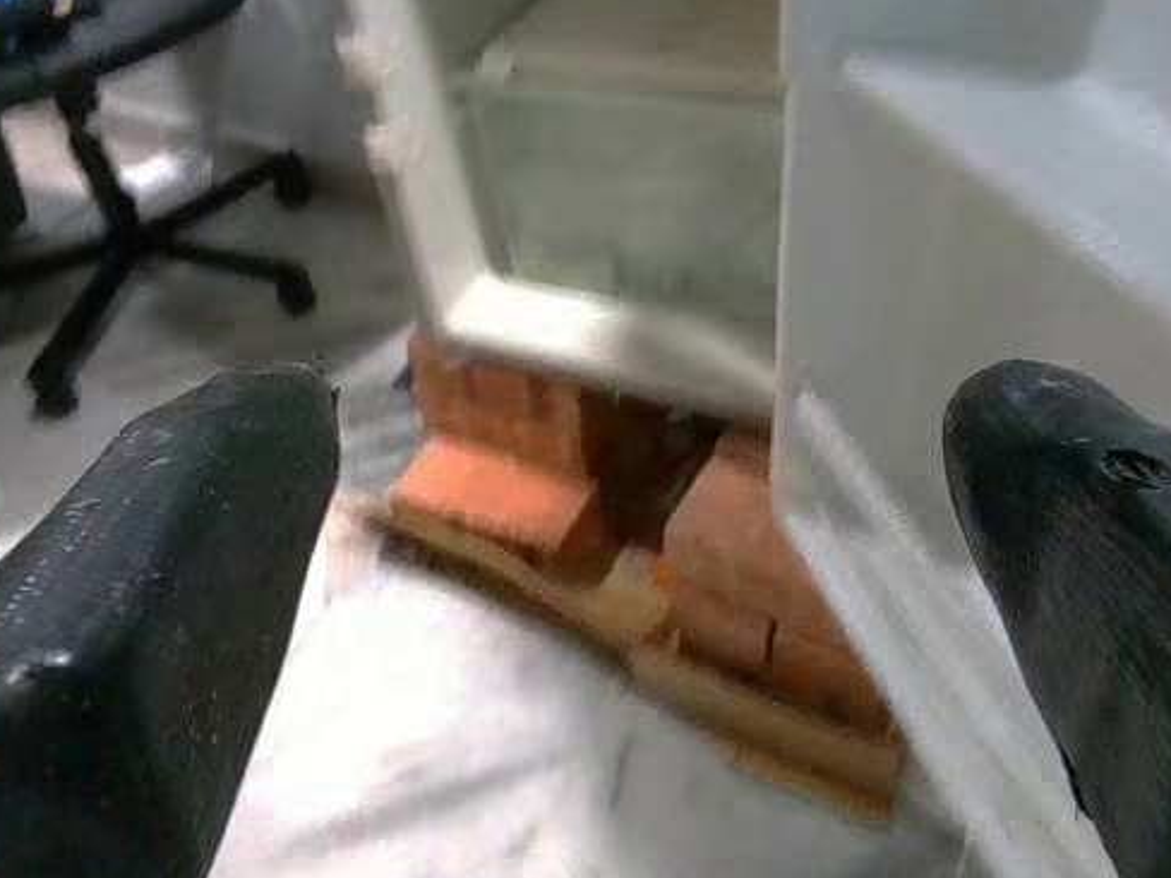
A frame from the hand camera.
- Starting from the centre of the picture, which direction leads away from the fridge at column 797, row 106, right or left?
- left
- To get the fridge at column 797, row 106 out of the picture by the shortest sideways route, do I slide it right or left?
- right
